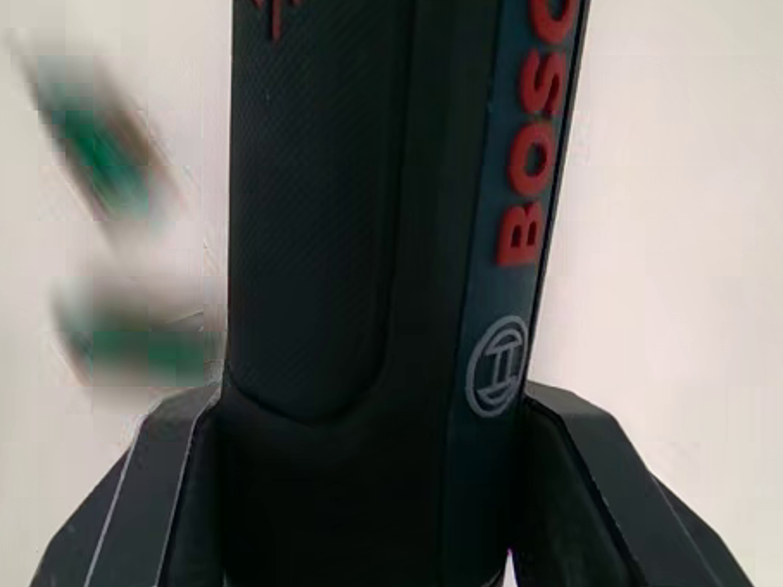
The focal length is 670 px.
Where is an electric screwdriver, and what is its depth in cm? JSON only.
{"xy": [404, 73], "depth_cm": 5.8}
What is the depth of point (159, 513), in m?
0.064
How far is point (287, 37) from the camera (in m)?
0.063
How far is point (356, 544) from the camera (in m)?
0.073
